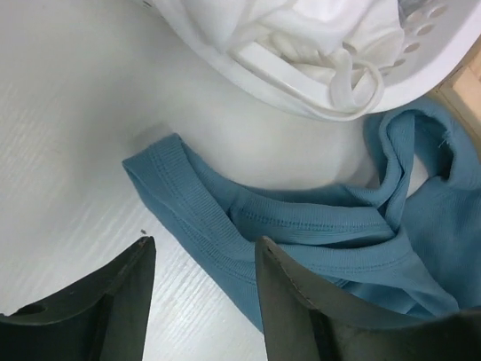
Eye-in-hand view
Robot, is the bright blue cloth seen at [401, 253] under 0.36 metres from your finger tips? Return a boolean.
true

